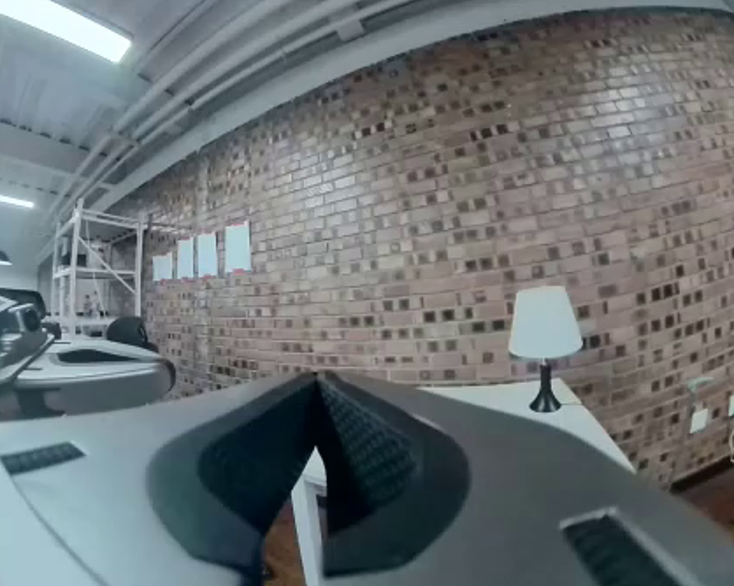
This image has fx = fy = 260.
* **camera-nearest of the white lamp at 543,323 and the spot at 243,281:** The white lamp at 543,323
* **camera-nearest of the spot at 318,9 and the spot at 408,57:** The spot at 318,9
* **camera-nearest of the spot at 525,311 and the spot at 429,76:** The spot at 525,311
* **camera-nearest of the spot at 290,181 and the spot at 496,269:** The spot at 496,269
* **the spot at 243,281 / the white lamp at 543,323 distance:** 136 cm
